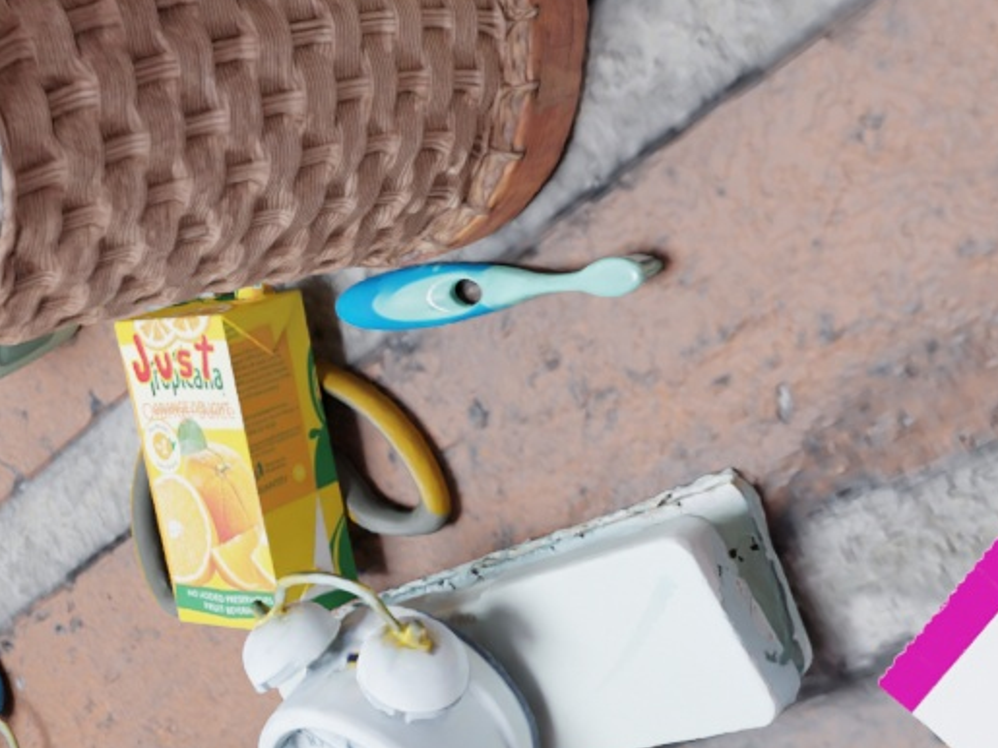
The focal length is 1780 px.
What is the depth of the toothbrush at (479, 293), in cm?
58.2
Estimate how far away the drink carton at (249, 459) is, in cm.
64.6
